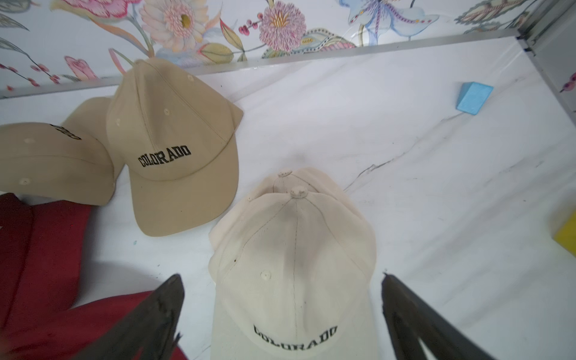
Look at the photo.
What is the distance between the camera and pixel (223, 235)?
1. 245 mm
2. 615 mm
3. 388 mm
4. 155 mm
1

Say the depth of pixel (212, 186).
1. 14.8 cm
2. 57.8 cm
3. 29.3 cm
3

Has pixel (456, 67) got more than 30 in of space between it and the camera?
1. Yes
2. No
2

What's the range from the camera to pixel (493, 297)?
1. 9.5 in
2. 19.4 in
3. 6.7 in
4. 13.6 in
1

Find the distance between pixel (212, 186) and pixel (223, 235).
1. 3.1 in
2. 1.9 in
1

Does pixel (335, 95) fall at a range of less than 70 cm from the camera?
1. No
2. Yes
2

